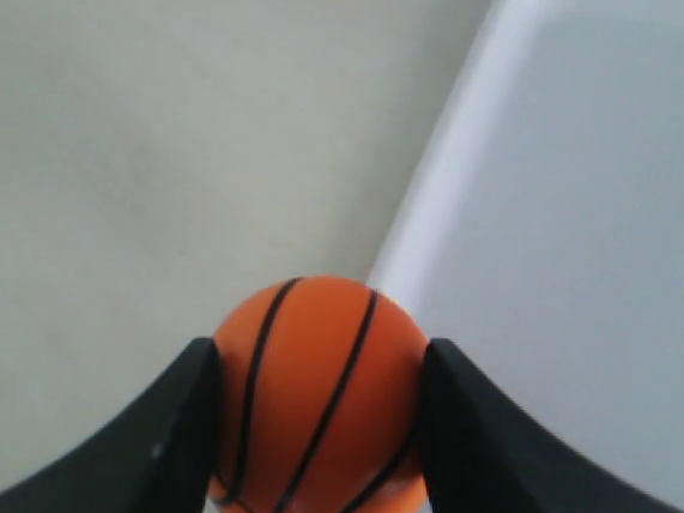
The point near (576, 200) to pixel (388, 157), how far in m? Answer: The distance is about 0.072 m.
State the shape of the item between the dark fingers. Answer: It is round, like a sphere.
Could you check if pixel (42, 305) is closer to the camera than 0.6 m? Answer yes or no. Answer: yes
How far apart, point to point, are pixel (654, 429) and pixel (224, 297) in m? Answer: About 0.155 m apart.
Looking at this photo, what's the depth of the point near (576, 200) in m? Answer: 0.210 m, roughly.
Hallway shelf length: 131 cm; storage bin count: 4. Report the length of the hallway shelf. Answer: The hallway shelf is 131 cm long.
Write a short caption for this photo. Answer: Toy basketball between gripper fingers
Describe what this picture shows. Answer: An orange ball with black lines, like a small basketball, sits between two dark gripper fingers in front of a blurry pale surface and a white-edged grey area.
